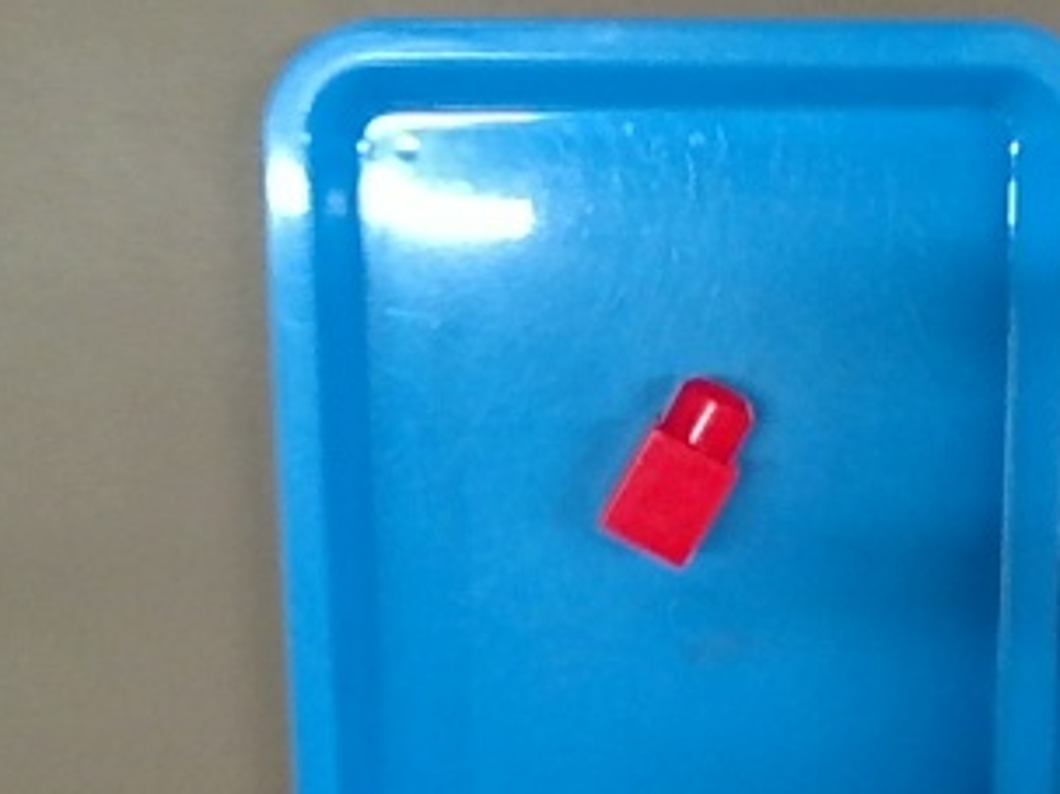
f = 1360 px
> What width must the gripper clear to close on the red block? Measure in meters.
0.032 m.
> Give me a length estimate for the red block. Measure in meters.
0.060 m.
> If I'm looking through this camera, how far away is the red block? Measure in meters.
0.435 m.
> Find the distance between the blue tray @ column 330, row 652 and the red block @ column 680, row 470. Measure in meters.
0.132 m.
